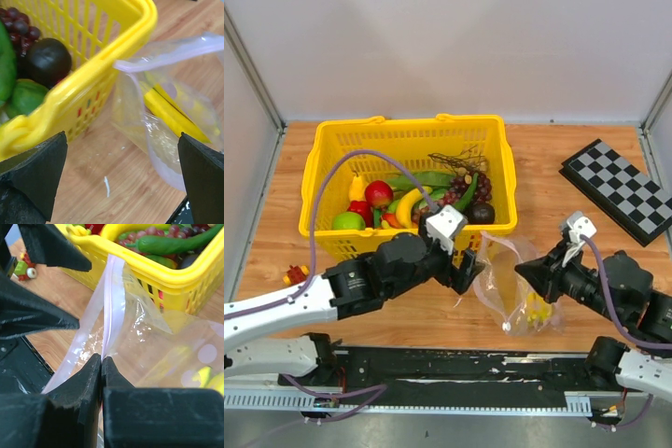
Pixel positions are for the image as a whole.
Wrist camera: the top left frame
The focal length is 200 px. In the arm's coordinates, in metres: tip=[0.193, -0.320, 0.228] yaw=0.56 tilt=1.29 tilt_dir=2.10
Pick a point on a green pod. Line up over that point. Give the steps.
Green pod: pixel (0, 70)
Going straight down, the gripper lands at: (108, 172)
Offset right in the image: about -0.137 m
Offset up in the image: about 0.094 m
Image right, in the arm's axes = (cos(yaw), sin(yaw)) = (cos(0.56), sin(0.56)) = (0.847, 0.531)
Image up, in the arm's axes = (-sin(yaw), cos(yaw)) = (-0.531, 0.847)
Move = offset right * image right + offset up * image up = -0.137 * (0.847, 0.531) + 0.094 * (-0.531, 0.847) = (-0.166, 0.007) m
New position = tip + move = (0.193, -0.320) + (-0.166, 0.007) = (0.027, -0.313) m
Distance to move = sqrt((-0.166)^2 + 0.007^2) = 0.166 m
Already lined up (within 0.02 m)? 0.166 >= 0.02, so no
